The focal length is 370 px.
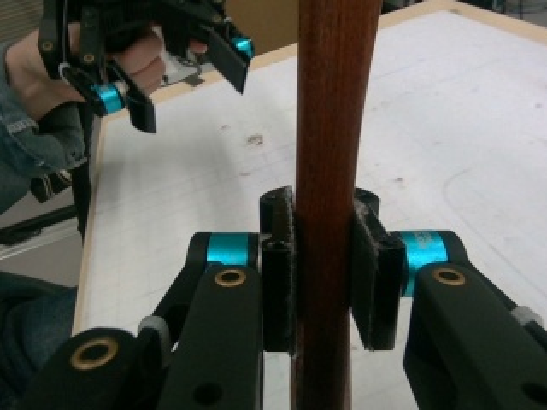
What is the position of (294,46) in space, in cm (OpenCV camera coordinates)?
(3.5, -25.8, 60.3)

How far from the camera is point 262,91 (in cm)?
47.0

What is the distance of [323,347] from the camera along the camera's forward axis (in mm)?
94

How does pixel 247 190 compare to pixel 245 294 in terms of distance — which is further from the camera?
pixel 247 190

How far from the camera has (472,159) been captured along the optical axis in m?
0.294

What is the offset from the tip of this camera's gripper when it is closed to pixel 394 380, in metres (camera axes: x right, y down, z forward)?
(0.051, 0.082, 0.077)

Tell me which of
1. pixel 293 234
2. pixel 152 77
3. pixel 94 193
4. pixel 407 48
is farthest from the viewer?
pixel 407 48

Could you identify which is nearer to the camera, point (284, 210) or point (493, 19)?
point (284, 210)

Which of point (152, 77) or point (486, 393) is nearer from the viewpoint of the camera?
point (486, 393)

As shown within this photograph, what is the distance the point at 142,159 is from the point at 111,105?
0.667 ft

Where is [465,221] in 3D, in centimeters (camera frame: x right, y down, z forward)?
(13.2, 1.1, 25.2)

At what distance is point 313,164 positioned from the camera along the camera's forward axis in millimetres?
83

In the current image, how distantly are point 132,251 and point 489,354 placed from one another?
293 mm

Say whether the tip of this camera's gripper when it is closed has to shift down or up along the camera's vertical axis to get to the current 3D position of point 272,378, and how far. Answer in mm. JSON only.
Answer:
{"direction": "down", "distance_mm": 87}

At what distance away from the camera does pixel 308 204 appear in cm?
8.6

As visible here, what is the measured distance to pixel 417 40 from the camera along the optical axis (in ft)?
1.583

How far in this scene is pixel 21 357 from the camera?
0.337 m

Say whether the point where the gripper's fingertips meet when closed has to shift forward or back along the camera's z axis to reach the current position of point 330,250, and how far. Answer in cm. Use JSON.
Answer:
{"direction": "back", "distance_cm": 2.4}

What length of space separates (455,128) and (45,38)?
0.321 m

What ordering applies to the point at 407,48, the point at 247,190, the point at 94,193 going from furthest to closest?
the point at 407,48 → the point at 94,193 → the point at 247,190

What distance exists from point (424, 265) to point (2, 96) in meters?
0.365

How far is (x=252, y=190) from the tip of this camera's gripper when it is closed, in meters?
0.219

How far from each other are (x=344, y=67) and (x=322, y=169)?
0.022 meters

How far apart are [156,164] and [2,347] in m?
0.222

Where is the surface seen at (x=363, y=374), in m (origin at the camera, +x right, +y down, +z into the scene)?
(0.047, 0.090, 0.195)

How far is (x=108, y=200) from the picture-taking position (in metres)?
0.367

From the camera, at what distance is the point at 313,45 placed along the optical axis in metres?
0.075
